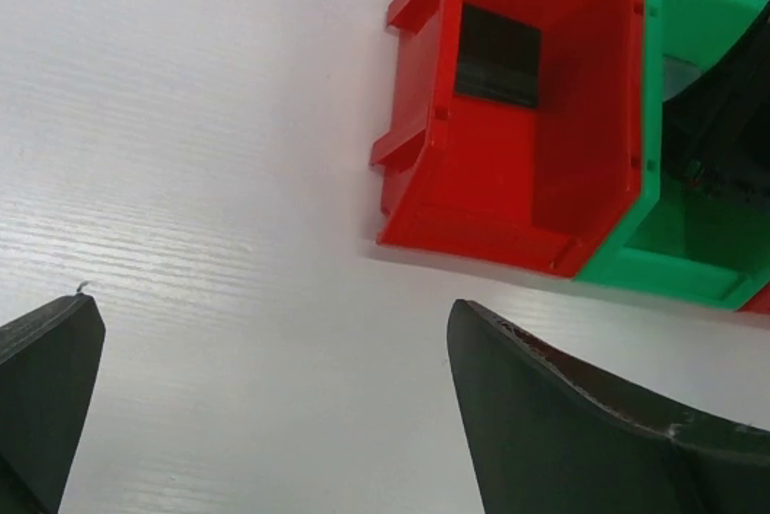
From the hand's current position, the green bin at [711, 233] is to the right.
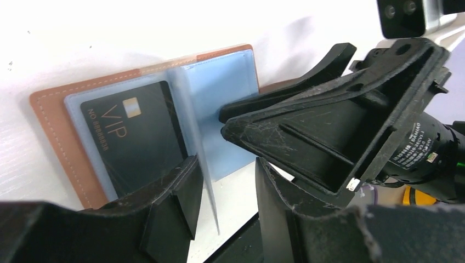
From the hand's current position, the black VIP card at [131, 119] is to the left.
